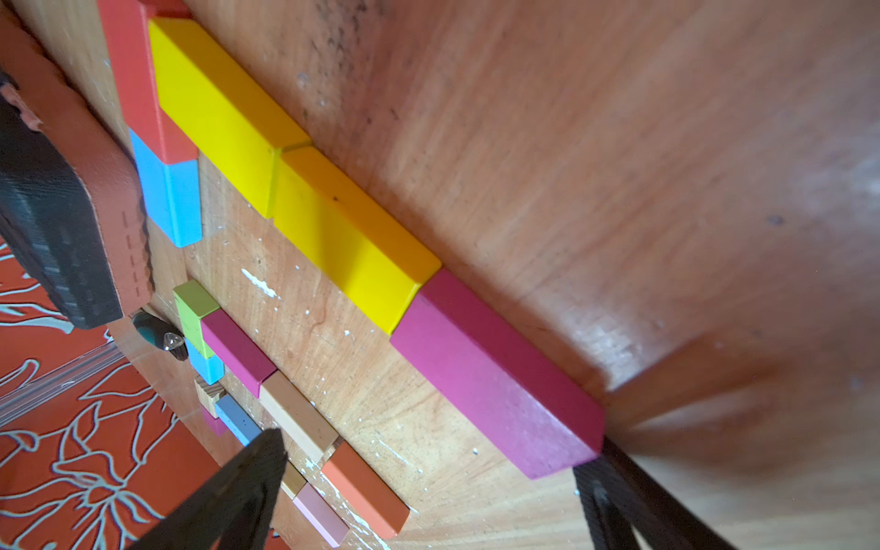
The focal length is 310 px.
| left or right the end magenta block at (x=496, y=376) | Right |
